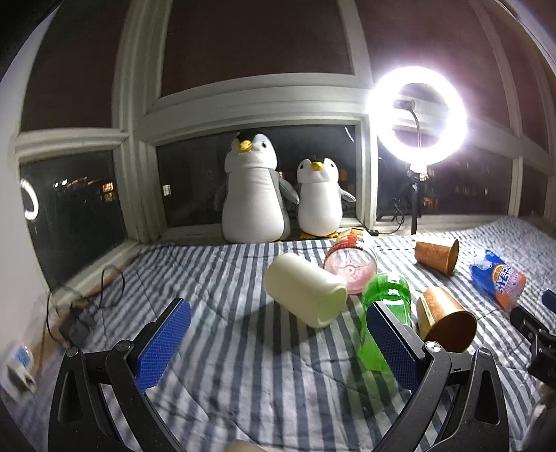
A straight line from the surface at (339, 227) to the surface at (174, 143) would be 59 cm long.
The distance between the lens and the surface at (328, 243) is 50 cm.
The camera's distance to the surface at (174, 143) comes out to 60 cm.
